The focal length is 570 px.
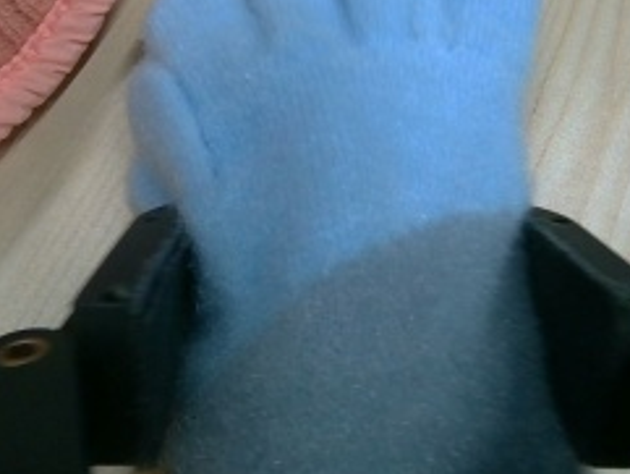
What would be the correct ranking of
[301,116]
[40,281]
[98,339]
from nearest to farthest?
[98,339], [301,116], [40,281]

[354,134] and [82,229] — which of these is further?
[82,229]

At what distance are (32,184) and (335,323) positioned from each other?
0.07 metres

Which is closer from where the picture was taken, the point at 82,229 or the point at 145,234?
the point at 145,234

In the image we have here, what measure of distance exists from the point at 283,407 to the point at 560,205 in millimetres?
77

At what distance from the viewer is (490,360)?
0.08 m

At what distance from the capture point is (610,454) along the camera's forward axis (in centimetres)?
7.2

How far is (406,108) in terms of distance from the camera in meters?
0.09

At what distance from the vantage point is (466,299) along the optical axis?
0.08 metres

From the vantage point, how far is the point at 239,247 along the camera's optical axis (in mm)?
83

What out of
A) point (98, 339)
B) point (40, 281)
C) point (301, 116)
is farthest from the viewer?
point (40, 281)

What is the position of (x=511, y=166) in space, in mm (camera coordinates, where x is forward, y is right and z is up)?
(93, 32, 12)

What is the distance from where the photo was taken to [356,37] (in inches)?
3.59

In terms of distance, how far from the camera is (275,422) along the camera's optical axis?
2.83 inches

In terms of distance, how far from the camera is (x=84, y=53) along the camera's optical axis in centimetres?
12.2

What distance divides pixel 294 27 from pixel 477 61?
3.1 cm

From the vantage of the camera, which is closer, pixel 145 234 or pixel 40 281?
pixel 145 234

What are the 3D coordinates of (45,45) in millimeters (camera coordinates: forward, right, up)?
(107, -53, 37)

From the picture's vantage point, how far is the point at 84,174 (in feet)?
0.38

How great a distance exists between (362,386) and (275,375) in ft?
0.04

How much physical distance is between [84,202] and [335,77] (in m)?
0.06

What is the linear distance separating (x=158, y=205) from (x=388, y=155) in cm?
3.9

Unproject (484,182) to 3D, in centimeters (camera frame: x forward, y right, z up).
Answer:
(8.8, 2.6, 0.9)
